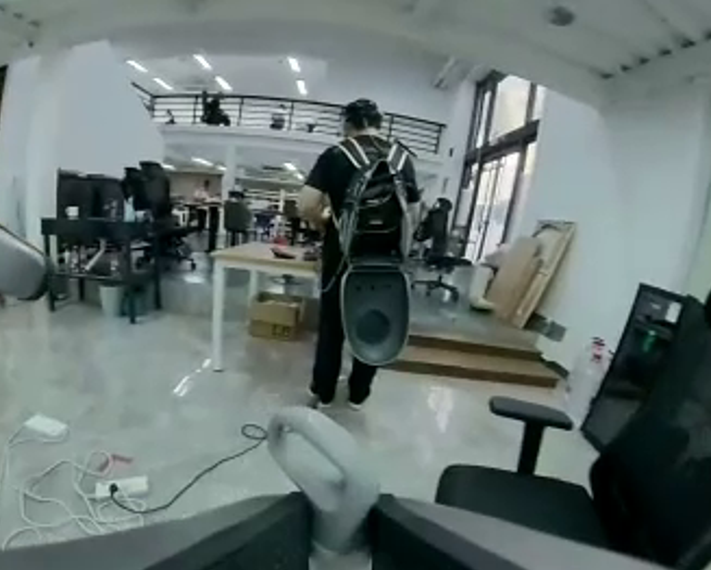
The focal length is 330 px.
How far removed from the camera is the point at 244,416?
156.9 centimetres

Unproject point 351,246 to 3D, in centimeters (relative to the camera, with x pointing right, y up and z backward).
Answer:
(-2.0, 17.4, -149.6)

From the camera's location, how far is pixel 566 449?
167.7cm

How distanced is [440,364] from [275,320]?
139.1 cm

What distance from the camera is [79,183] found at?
3.141m

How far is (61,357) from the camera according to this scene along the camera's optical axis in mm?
1705

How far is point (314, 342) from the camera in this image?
2720 mm

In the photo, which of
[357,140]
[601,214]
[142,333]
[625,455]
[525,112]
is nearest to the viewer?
[625,455]

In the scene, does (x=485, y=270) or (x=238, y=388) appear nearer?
(x=238, y=388)

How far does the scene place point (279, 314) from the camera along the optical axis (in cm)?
264.0

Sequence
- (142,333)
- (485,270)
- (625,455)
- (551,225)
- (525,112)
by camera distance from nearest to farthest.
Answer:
(625,455) → (142,333) → (551,225) → (485,270) → (525,112)

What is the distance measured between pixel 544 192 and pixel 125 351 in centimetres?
453.0

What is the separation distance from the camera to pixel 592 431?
1.762 m

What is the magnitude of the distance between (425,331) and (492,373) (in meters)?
0.675

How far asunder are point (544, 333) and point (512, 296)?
54.6 centimetres

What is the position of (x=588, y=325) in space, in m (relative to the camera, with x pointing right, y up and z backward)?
(2.139, -0.309, -2.643)

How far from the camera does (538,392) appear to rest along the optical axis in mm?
2449

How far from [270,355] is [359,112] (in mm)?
1714

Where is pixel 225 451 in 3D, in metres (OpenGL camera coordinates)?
(-0.592, -0.737, -1.286)

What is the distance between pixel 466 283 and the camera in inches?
167.06

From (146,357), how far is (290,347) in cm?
108.0

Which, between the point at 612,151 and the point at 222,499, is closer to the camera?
the point at 222,499

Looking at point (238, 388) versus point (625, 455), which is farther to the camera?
point (238, 388)
